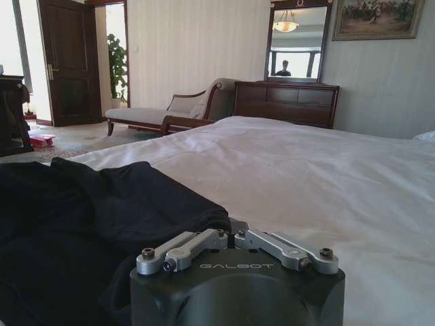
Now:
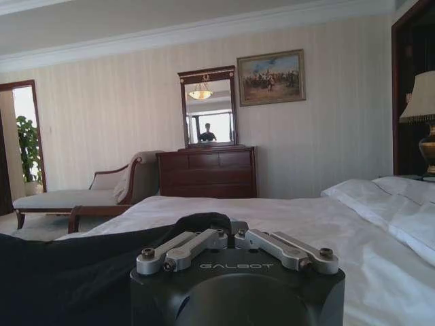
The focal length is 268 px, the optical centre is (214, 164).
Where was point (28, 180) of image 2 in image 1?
[113, 97]
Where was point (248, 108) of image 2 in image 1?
[341, 43]
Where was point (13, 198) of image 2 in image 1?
[103, 110]
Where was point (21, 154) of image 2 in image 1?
[109, 71]
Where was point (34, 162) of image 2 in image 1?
[119, 81]
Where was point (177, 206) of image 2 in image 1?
[264, 123]
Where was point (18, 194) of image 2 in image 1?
[106, 107]
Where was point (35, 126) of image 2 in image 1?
[123, 45]
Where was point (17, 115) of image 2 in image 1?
[108, 33]
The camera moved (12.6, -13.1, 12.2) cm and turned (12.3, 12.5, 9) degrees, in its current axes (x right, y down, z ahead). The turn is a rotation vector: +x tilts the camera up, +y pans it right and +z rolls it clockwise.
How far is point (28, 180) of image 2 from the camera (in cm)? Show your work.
Match in image 1: (113, 97)
Lens distortion: small
Without the rotation = (113, 97) rotated by (-12.3, -12.5, -9) degrees = (37, 174)
Shift in x = 37 - 28 = 9 px, too small to triangulate
Depth: about 444.2 cm
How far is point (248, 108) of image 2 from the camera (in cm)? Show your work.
Match in image 1: (341, 43)
Lens distortion: small
Without the rotation = (341, 43) rotated by (-12.3, -12.5, -9) degrees = (256, 101)
Shift in x = 256 - 248 = 8 px, too small to triangulate
Depth: about 338.9 cm
